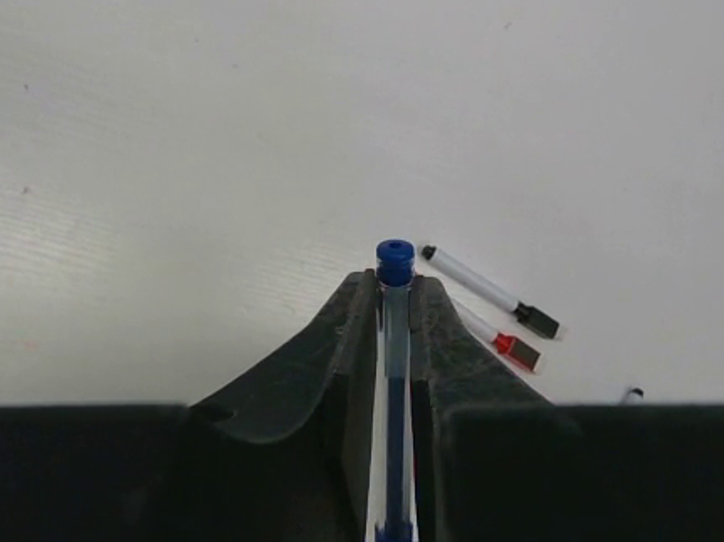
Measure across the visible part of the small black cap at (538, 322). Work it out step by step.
True size ≈ 3.2 cm
Endpoints: (516, 309), (557, 333)
Size in pixels = sqrt((557 - 516)^2 + (333 - 309)^2) = 48 px
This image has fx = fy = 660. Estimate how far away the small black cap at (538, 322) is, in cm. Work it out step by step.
Distance from the camera = focal length * true size / size in pixels = 660 * 3.2 / 48 = 44.0 cm
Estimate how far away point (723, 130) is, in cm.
53.2
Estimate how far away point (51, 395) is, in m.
0.311
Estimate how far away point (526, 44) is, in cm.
45.7
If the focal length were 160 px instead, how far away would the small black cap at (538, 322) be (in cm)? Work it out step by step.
Distance from the camera = focal length * true size / size in pixels = 160 * 3.2 / 48 = 10.7 cm
